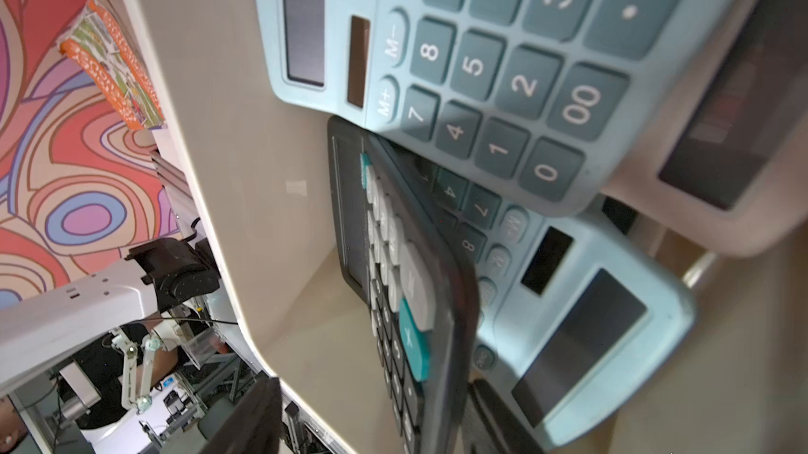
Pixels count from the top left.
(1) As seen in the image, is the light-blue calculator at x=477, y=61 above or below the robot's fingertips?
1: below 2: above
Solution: 2
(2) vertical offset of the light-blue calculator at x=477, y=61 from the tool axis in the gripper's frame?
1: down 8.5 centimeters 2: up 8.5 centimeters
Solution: 2
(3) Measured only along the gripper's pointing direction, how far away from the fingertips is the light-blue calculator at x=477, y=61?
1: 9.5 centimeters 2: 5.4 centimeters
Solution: 2
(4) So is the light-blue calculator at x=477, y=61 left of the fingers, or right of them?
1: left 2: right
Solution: 2
